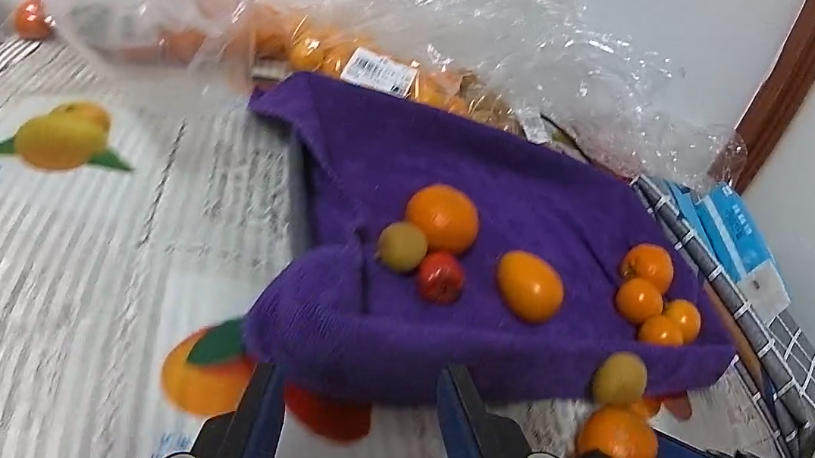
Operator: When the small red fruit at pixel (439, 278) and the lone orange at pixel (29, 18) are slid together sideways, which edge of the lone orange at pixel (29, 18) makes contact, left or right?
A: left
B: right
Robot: B: right
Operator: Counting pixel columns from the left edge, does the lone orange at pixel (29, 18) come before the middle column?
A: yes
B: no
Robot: A: yes
